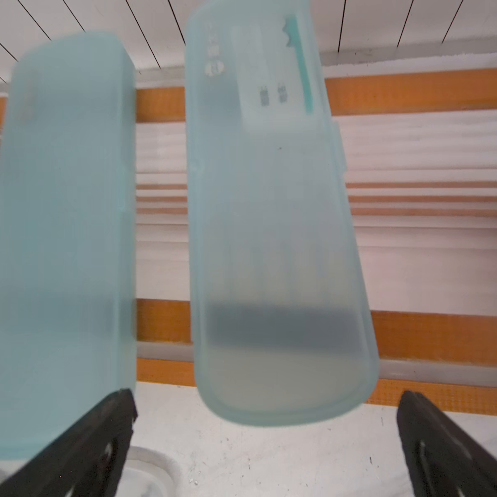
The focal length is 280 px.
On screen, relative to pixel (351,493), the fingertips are higher.
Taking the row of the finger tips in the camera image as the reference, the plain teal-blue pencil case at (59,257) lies above it.
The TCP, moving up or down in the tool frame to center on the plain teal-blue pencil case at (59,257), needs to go 2.5 centimetres up.
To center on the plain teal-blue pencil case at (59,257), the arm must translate left.
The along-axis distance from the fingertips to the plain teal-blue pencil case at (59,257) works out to 5.3 centimetres.
